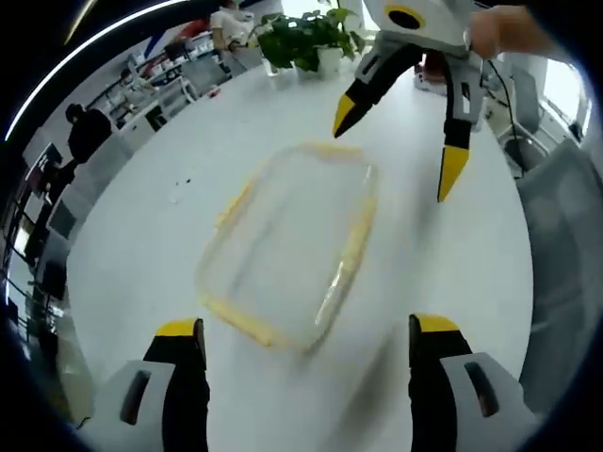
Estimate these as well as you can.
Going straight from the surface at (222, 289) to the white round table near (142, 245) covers 203 millimeters.
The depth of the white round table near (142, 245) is 259 millimeters.
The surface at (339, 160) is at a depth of 282 millimeters.
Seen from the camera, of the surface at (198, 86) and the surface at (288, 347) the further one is the surface at (198, 86).
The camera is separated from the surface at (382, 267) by 187 millimeters.
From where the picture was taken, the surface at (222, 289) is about 199 millimeters away.
